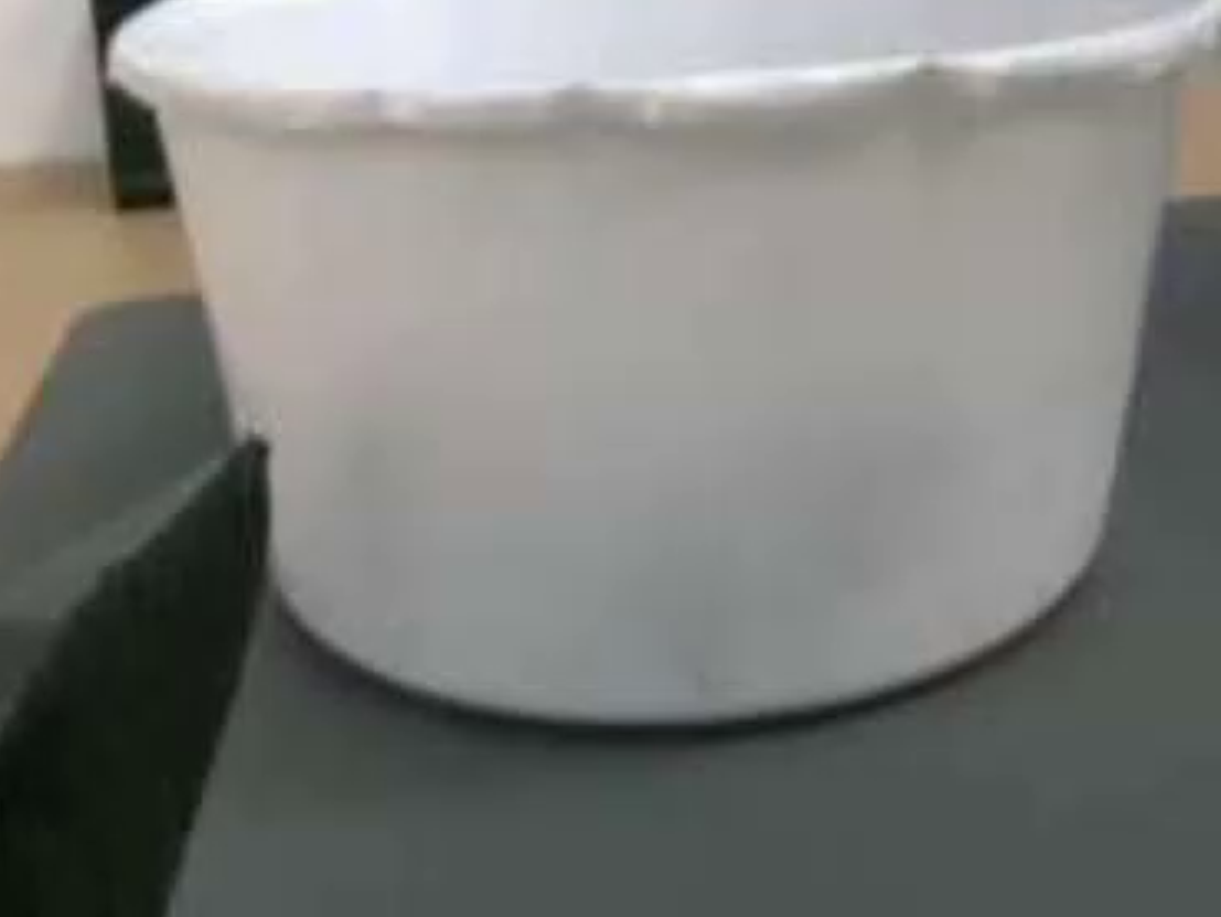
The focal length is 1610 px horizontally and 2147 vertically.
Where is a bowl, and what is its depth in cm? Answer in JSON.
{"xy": [679, 292], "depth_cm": 25.5}
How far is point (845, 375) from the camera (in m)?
0.266
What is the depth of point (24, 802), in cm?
8.9
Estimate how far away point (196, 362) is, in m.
0.488
